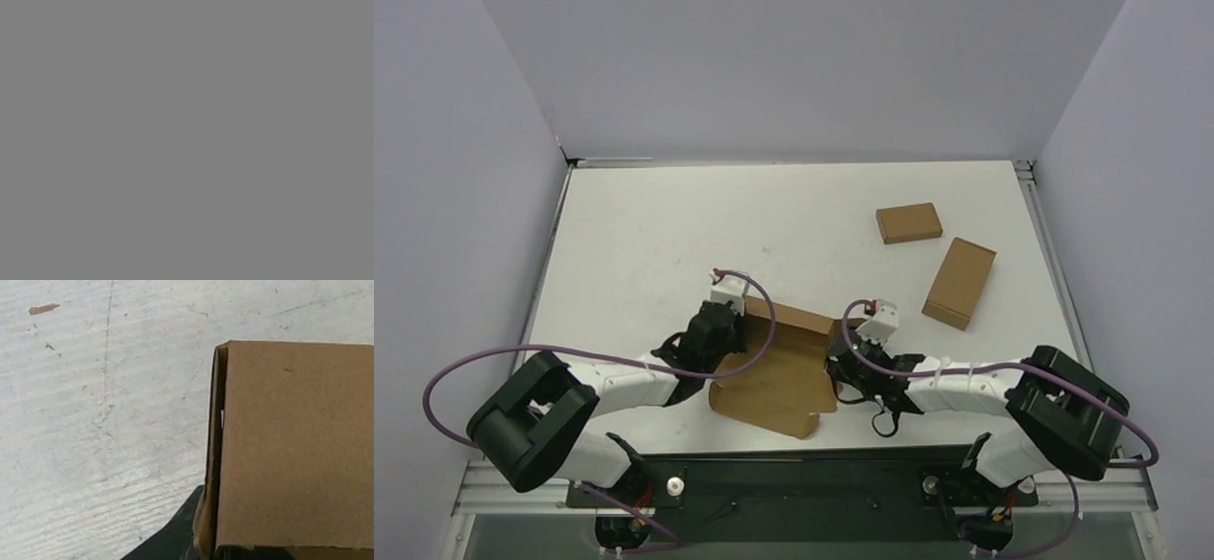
In the real scene, the point at [289, 497] and the point at [291, 355] are separated by 0.032 meters, point to point.
The point at [291, 355] sits 0.107 meters from the camera.
The camera sees the point at [278, 428] at a depth of 0.100 meters.
